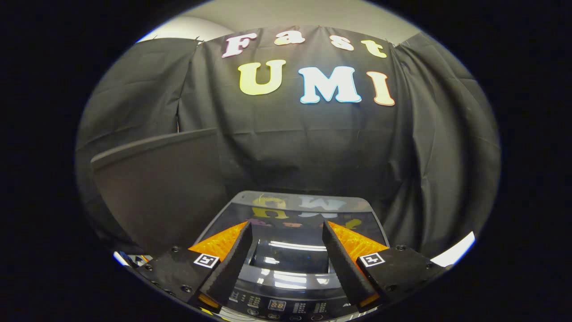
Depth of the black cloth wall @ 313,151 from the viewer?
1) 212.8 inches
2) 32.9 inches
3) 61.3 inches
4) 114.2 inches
2) 32.9 inches
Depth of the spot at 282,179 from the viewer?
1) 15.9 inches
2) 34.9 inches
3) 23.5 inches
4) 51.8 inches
2) 34.9 inches
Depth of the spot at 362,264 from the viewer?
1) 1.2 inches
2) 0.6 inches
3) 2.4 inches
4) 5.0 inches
3) 2.4 inches
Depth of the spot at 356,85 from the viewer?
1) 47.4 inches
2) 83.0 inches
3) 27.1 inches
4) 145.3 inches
3) 27.1 inches
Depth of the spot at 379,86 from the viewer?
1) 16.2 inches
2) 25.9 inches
2) 25.9 inches
